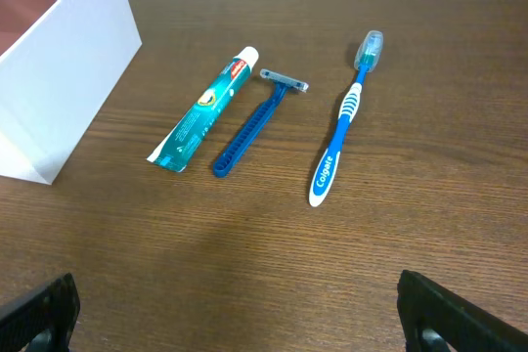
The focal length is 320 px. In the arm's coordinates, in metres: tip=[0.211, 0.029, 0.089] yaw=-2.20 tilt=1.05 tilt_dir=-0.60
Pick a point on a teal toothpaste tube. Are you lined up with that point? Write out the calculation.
Teal toothpaste tube: at (170, 155)
Where the gripper would land if it went straight down: (241, 342)
Error right in the image ≈ -0.052 m
Error up in the image ≈ 0.129 m
Image right, in the arm's axes = (cos(yaw), sin(yaw)) = (cos(-2.20), sin(-2.20)) = (-0.589, -0.808)
Image up, in the arm's axes = (-sin(yaw), cos(yaw)) = (0.808, -0.589)
Move = error right * image right + error up * image up = -0.052 * (-0.589, -0.808) + 0.129 * (0.808, -0.589) = (0.135, -0.034) m
New position = tip + move = (0.211, 0.029) + (0.135, -0.034) = (0.346, -0.005) m
Distance to move = sqrt(0.135^2 + (-0.034)^2) = 0.139 m
Lined up (within 0.02 m)? 0.139 >= 0.02, so no
